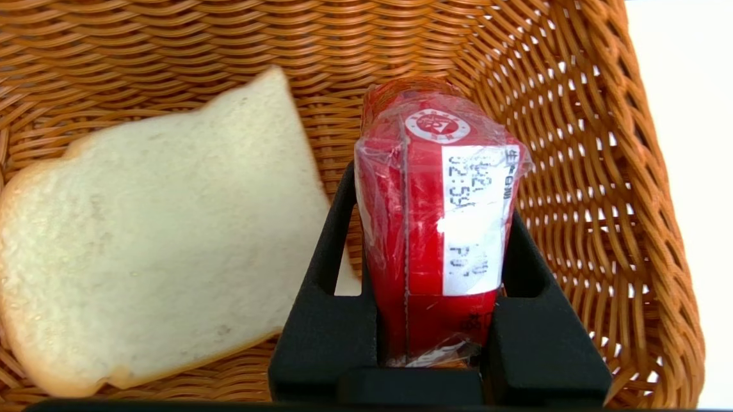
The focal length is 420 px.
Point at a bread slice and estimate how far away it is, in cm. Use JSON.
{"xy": [157, 228], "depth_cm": 16.8}
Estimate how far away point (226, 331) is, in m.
0.163
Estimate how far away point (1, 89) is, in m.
0.179
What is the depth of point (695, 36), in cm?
25.5
